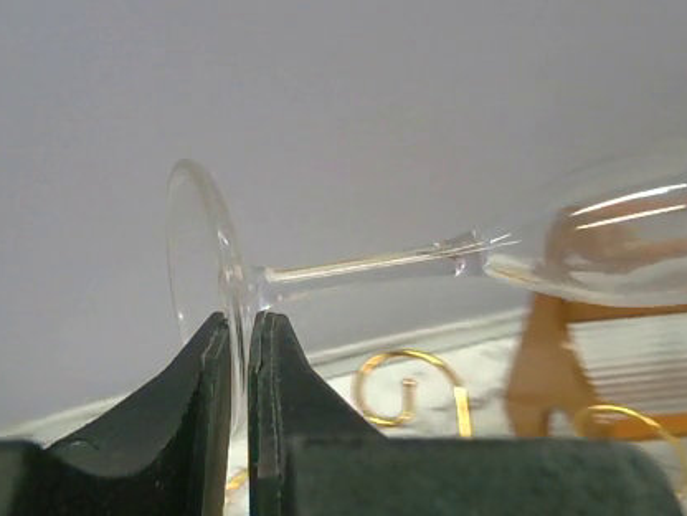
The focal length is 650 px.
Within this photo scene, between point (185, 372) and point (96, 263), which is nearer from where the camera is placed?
point (185, 372)

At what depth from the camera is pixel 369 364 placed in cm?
76.6

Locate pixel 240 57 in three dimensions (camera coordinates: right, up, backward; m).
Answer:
(-0.083, 0.161, -0.511)

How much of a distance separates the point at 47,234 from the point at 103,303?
0.106 m

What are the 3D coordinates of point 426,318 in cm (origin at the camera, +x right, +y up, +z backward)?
(10.1, -7.4, -81.5)

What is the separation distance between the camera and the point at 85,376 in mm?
703

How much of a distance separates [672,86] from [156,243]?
544 millimetres

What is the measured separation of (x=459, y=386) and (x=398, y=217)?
0.207 meters

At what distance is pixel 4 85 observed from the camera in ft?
1.505

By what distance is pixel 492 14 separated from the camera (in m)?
0.561

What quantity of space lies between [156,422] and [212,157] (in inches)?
19.91

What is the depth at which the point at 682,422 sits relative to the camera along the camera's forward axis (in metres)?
0.547

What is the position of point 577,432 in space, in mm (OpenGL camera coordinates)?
(194, -146, -564)

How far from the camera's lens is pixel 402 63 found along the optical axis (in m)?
0.566

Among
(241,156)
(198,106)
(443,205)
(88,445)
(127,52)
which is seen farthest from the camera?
(443,205)

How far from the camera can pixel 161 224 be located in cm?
59.8

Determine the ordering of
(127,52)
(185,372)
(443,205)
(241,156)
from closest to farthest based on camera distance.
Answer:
(185,372), (127,52), (241,156), (443,205)

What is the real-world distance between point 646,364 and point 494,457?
2.711 ft

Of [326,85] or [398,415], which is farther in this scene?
[398,415]

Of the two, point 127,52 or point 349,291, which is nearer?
point 127,52

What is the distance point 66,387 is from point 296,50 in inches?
17.93

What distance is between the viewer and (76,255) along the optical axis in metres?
0.589

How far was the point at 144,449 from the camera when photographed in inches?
2.82
